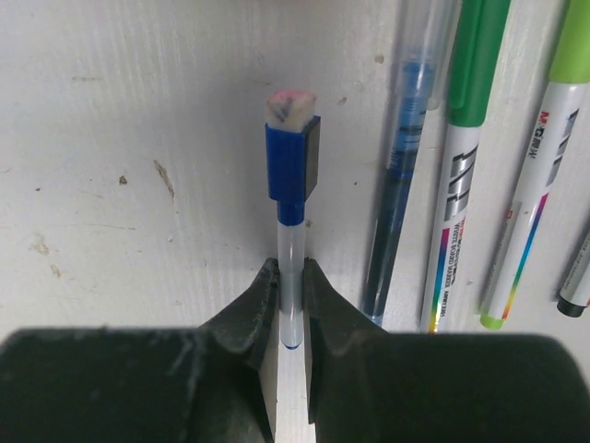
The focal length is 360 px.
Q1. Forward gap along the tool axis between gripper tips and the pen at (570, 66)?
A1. 0.8 inches

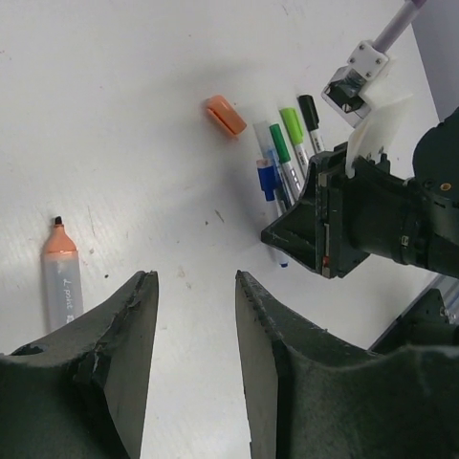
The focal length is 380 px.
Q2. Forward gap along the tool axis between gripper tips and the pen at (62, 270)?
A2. 2.6 inches

